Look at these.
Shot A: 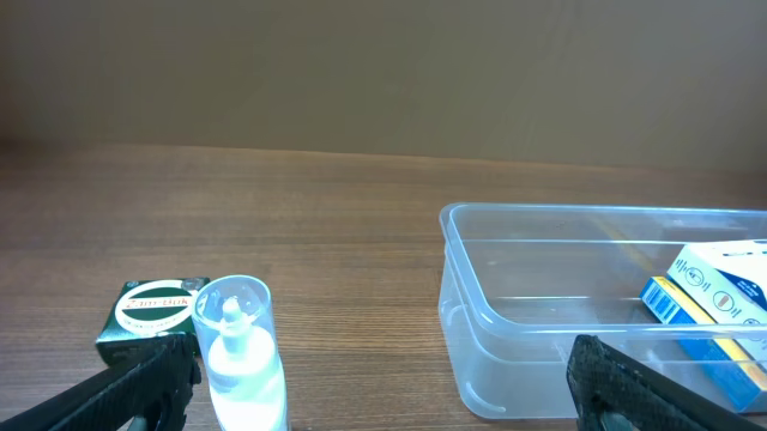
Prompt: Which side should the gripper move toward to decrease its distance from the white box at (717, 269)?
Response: right

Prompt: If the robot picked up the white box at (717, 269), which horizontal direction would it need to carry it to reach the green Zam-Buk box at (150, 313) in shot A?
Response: left

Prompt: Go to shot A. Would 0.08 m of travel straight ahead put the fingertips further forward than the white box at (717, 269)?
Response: no

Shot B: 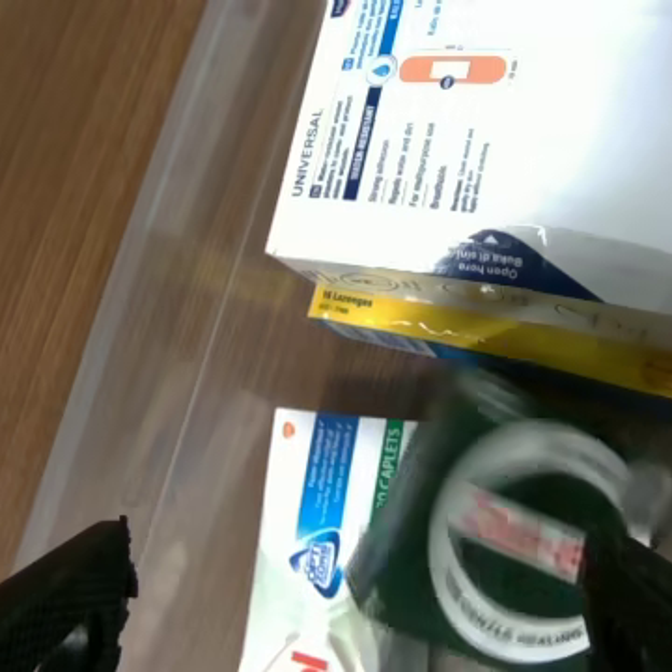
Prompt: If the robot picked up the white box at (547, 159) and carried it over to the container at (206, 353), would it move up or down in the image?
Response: down

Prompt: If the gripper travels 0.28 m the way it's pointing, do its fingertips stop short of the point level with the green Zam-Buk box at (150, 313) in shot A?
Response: no

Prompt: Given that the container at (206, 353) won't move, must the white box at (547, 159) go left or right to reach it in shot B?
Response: left

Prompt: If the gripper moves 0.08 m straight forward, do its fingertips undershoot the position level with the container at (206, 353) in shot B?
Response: yes

